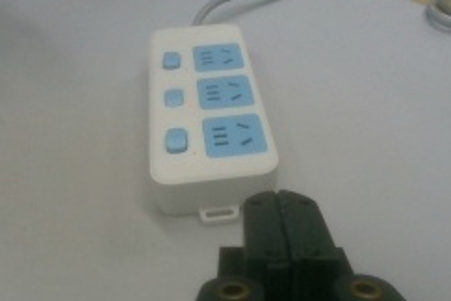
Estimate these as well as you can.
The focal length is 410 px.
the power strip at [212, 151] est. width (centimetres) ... 7.0
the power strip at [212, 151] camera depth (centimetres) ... 22.5
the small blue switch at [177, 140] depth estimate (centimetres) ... 22.8
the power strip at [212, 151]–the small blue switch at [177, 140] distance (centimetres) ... 2.2
